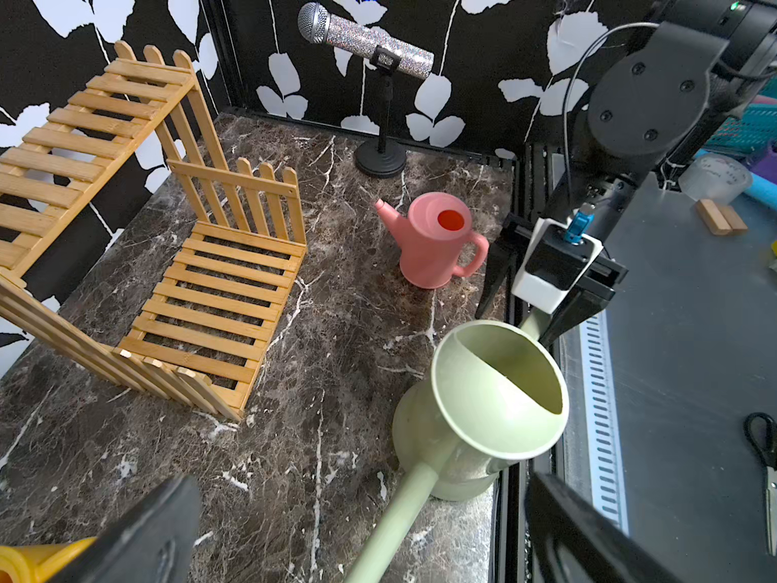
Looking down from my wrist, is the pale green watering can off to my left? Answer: No.
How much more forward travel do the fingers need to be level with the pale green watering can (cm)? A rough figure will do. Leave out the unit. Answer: 14
